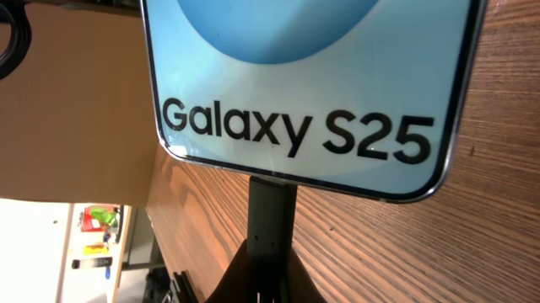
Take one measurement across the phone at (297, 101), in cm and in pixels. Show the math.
Actual span ≈ 6.9 cm
Endpoints: (154, 101), (462, 101)
Span in pixels = 462 - 154 = 308 px
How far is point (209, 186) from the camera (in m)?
0.396
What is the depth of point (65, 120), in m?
0.588
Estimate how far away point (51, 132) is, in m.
0.584
